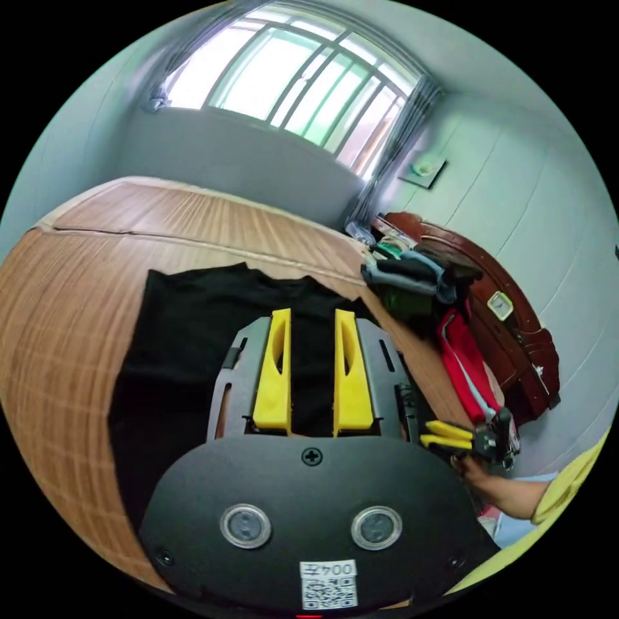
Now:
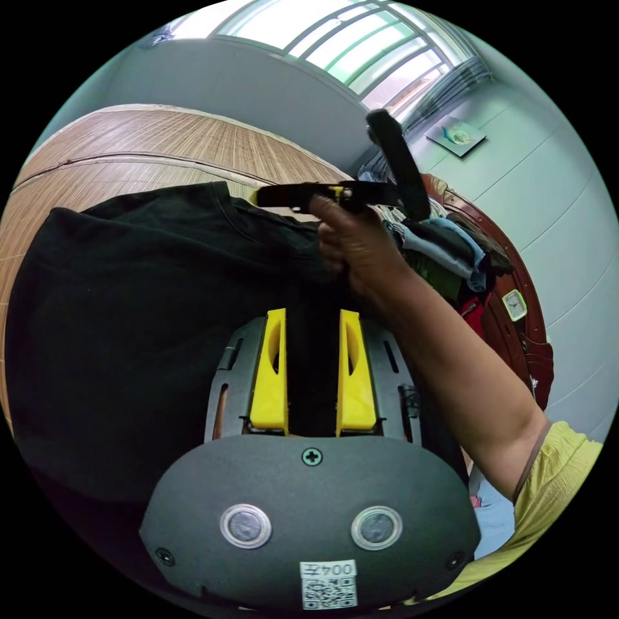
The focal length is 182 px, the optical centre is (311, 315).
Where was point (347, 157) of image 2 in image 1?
[332, 213]
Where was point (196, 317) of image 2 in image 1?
[244, 324]
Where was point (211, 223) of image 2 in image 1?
[244, 285]
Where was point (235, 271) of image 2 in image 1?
[259, 307]
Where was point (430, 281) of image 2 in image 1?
[400, 304]
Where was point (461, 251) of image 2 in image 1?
[422, 273]
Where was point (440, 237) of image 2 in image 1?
[402, 268]
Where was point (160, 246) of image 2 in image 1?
[223, 296]
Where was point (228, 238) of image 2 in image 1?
[254, 292]
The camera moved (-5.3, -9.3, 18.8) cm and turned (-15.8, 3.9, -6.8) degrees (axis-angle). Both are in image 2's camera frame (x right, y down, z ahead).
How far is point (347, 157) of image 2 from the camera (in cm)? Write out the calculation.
Match in image 1: (332, 213)
Lens distortion: too large to triangulate
Depth by eye: about 148.5 cm
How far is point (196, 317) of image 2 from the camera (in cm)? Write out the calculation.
Match in image 1: (244, 324)
Lens distortion: too large to triangulate
Depth by eye: about 13.0 cm
